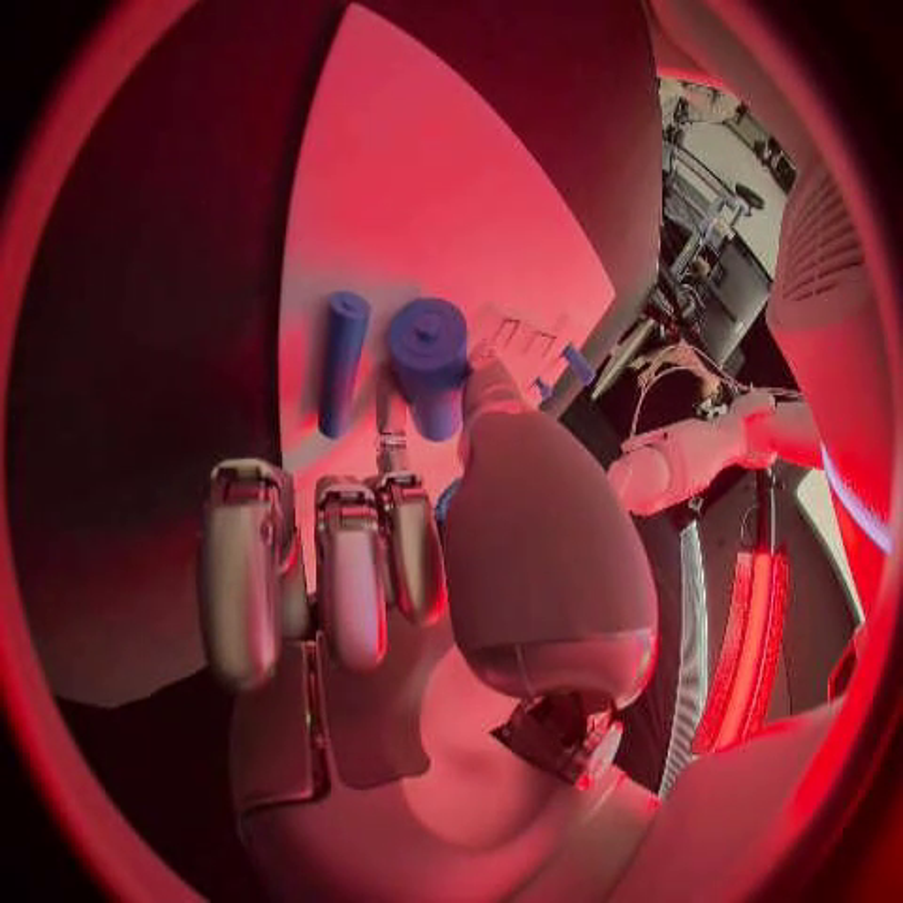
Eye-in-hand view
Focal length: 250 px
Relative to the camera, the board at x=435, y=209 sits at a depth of 7.8 cm.
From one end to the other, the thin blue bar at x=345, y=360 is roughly 4.8 cm.
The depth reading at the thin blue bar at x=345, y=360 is 8.0 cm.
